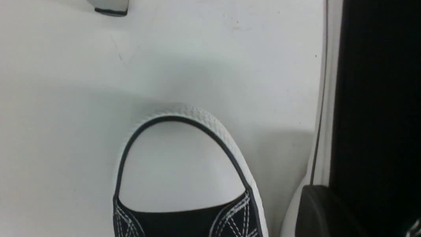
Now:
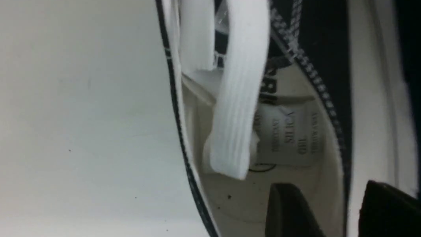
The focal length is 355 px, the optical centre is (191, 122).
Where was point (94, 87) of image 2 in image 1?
out of view
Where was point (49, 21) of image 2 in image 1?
out of view
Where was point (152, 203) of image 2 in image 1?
out of view
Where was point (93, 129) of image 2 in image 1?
out of view
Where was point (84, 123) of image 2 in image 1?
out of view
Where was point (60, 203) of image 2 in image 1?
out of view
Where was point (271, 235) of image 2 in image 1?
on the gripper
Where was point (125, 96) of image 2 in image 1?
out of view
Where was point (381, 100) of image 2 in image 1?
out of view
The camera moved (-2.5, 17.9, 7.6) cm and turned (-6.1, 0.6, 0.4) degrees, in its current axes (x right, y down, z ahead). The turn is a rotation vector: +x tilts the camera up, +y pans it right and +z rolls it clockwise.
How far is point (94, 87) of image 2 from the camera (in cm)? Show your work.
Match in image 1: out of view, so can't triangulate
Depth ≈ 19.0 cm
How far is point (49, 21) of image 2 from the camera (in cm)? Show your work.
Match in image 1: out of view, so can't triangulate
Depth ≈ 18.8 cm
